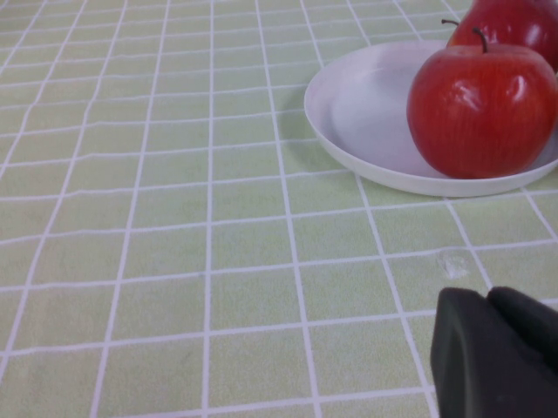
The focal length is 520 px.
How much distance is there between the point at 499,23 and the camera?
1.124ft

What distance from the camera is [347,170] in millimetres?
347

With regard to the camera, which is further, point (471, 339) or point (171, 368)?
point (171, 368)

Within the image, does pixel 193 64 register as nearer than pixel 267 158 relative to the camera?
No

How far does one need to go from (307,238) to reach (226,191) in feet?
0.223

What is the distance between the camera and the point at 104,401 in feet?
0.772

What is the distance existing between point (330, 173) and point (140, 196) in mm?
124

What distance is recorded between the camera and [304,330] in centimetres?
25.6

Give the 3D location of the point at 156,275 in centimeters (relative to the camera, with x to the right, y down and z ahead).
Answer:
(-6.5, 3.3, 28.9)

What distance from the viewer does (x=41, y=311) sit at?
0.902 ft

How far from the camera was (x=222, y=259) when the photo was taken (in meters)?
0.295

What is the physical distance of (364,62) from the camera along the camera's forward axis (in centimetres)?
43.0

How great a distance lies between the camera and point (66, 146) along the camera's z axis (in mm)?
388

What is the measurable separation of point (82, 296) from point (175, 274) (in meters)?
0.049

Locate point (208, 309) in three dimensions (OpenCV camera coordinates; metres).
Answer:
(-0.034, 0.048, 0.269)

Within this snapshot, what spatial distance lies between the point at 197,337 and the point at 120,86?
0.904ft

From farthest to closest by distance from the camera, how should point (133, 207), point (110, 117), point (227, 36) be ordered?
point (227, 36) → point (110, 117) → point (133, 207)

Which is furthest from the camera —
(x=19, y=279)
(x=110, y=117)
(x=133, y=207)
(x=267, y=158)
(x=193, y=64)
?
(x=193, y=64)

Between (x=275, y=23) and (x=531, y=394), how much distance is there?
51.3 centimetres

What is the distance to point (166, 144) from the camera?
1.259 ft

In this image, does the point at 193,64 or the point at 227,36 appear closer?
the point at 193,64

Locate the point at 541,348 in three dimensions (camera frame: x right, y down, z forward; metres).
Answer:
(0.042, 0.021, 0.085)

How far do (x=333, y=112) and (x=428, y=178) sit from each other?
11.5 centimetres
